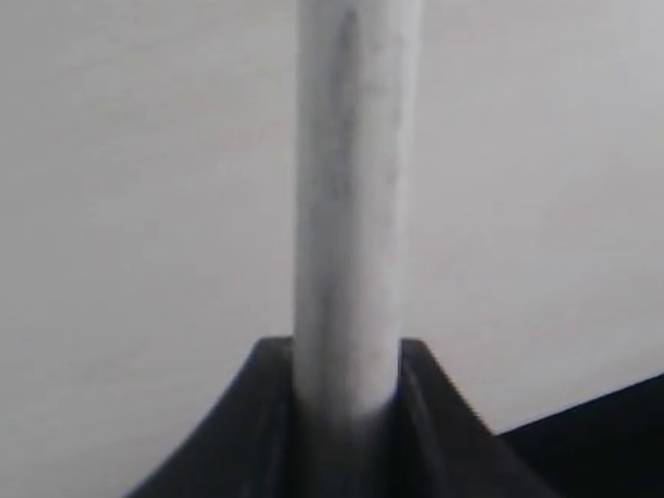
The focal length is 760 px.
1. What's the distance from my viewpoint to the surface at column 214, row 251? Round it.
I'd estimate 30 cm.
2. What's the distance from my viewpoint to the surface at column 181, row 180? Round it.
I'd estimate 29 cm.
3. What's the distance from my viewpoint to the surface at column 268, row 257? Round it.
I'd estimate 30 cm.
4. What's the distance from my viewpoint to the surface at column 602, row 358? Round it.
I'd estimate 34 cm.
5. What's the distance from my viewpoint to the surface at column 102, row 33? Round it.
I'd estimate 27 cm.
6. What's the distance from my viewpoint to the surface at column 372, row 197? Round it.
I'd estimate 8 cm.
